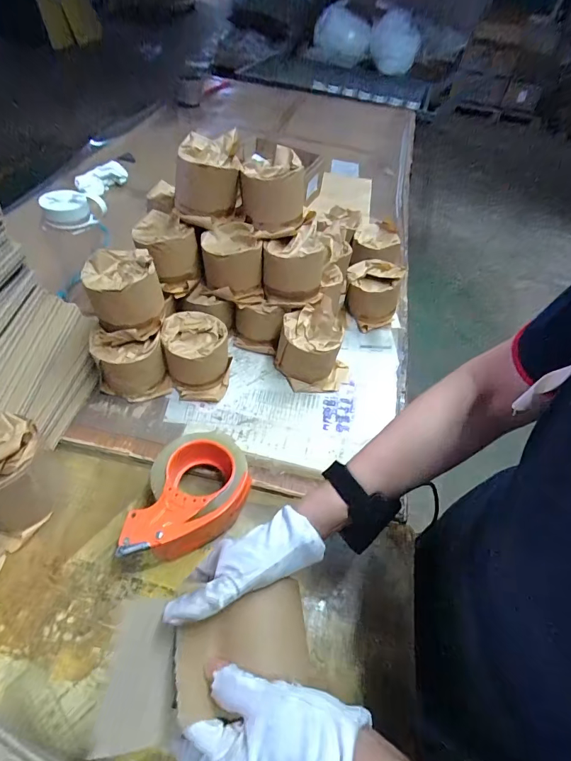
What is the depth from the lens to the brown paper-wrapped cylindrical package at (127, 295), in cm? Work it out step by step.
Edge pixels: (82, 286), (161, 287)
Physical span across the line of sight ≈ 10.9 cm
Span in pixels = √((161 - 82)² + (287 - 286)²) = 79 px
Focal length ≈ 390 px
Depth = focal length · physical span / span in pixels = 390 · 10.9 / 79 = 53.8 cm
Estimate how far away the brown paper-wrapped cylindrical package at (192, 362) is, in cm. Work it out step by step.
Edge pixels: (196, 311), (196, 401)
Physical span across the line of sight ≈ 13.4 cm
Span in pixels = 401 - 311 = 90 px
Depth = focal length · physical span / span in pixels = 390 · 13.4 / 90 = 58.1 cm
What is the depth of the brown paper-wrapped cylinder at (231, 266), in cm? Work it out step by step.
Edge pixels: (234, 221), (234, 303)
Physical span across the line of sight ≈ 12.8 cm
Span in pixels = 303 - 221 = 82 px
Depth = focal length · physical span / span in pixels = 390 · 12.8 / 82 = 60.9 cm
